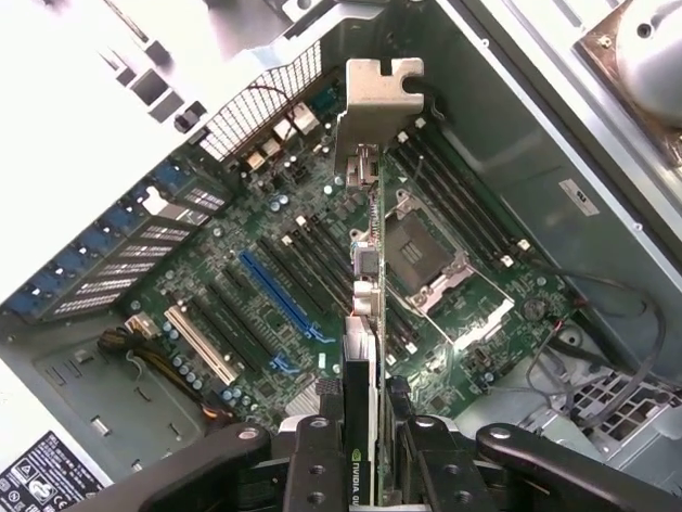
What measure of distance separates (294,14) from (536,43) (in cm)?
27.7

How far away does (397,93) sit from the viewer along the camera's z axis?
0.124 m

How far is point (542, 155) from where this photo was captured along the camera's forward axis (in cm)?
28.0

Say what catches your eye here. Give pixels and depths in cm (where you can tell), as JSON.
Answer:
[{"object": "CPU socket", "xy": [428, 263], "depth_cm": 38.9}, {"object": "gpu", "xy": [364, 310]}]

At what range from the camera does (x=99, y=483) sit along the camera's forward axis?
0.796ft

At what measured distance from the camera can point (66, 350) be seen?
292 millimetres

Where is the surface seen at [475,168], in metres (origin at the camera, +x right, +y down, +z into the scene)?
(0.122, -0.079, 0.389)

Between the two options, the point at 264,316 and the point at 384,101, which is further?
the point at 264,316

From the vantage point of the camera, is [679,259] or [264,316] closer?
[679,259]

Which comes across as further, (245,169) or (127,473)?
(245,169)

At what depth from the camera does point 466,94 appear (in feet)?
1.010

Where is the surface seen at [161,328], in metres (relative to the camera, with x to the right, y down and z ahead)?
(-0.163, 0.066, 0.385)

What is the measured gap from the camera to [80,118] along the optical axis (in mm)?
402

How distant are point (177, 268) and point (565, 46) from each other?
427 millimetres

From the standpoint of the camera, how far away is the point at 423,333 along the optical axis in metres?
0.389

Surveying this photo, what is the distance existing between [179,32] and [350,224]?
0.799ft

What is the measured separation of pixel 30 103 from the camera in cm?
40.2
